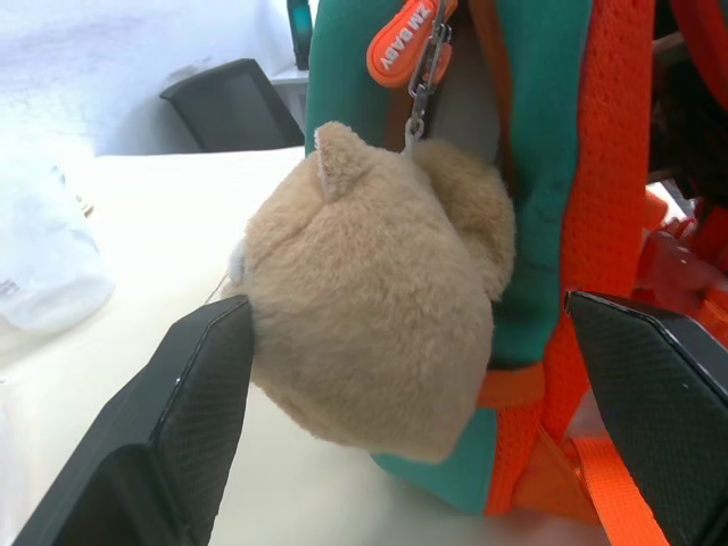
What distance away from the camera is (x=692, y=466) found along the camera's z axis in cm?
6.5

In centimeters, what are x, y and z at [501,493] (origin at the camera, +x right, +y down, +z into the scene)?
(4.6, 7.4, 15.1)

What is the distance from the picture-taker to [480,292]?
100 mm

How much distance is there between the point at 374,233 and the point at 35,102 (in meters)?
0.998

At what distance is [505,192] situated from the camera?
0.108 metres

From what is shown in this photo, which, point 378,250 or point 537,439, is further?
point 537,439

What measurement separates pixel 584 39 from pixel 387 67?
0.167ft

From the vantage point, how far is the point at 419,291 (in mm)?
87

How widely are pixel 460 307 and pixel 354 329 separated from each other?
2.2 centimetres

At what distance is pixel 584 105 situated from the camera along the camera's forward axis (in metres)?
0.094

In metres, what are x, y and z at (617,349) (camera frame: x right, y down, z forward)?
(0.047, 0.014, 0.083)

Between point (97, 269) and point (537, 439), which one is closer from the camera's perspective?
point (537, 439)

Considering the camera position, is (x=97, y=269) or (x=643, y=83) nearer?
(x=643, y=83)

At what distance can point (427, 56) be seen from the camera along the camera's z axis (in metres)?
0.120

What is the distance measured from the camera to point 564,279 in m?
0.111

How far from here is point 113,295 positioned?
1.376ft

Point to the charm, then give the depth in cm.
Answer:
(374,329), 9.0 cm
